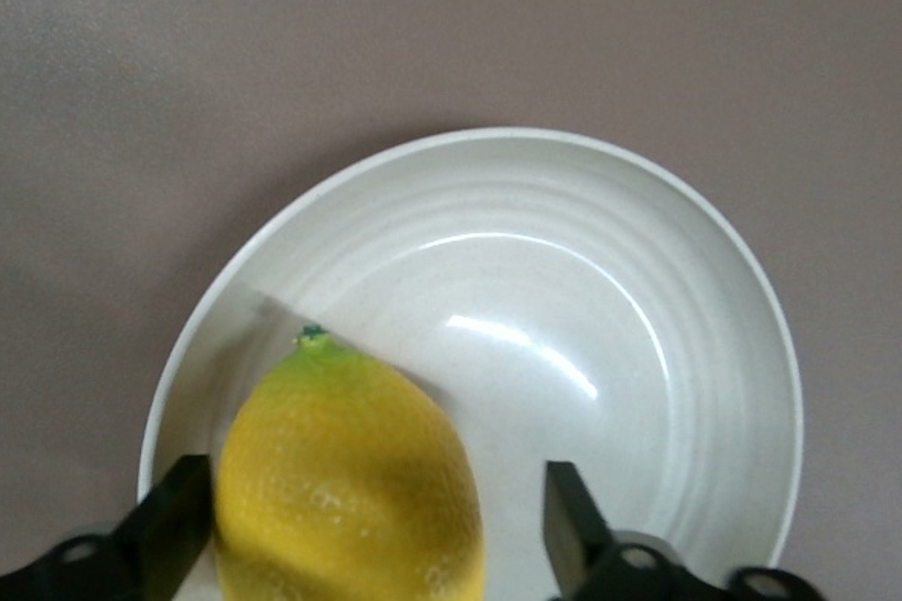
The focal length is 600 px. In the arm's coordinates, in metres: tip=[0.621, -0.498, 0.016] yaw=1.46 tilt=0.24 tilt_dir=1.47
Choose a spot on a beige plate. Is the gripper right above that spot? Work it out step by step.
Beige plate: at (657, 338)
Going straight down, the gripper lands at: (378, 491)
Gap right in the image ≈ 0.093 m
Gap up in the image ≈ 0.035 m
Image right, in the arm's axes = (cos(yaw), sin(yaw)) = (cos(1.46), sin(1.46)) = (0.111, 0.994)
Image up, in the arm's axes = (-sin(yaw), cos(yaw)) = (-0.994, 0.111)
Move = gap right * image right + gap up * image up = 0.093 * (0.111, 0.994) + 0.035 * (-0.994, 0.111) = (-0.024, 0.096) m
New position = tip + move = (0.621, -0.498) + (-0.024, 0.096) = (0.597, -0.402) m
Length of the move = sqrt((-0.024)^2 + 0.096^2) = 0.099 m
Lined up (within 0.02 m)? 0.099 >= 0.02, so no
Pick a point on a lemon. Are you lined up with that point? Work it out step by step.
Lemon: at (348, 482)
Going straight down, the gripper lands at: (378, 491)
Gap right in the image ≈ -0.012 m
Gap up in the image ≈ 0.022 m
Image right, in the arm's axes = (cos(yaw), sin(yaw)) = (cos(1.46), sin(1.46)) = (0.111, 0.994)
Image up, in the arm's axes = (-sin(yaw), cos(yaw)) = (-0.994, 0.111)
Move = gap right * image right + gap up * image up = -0.012 * (0.111, 0.994) + 0.022 * (-0.994, 0.111) = (-0.023, -0.009) m
New position = tip + move = (0.621, -0.498) + (-0.023, -0.009) = (0.598, -0.507) m
Length of the move = sqrt((-0.023)^2 + (-0.009)^2) = 0.025 m
Lined up (within 0.02 m)? 0.025 >= 0.02, so no
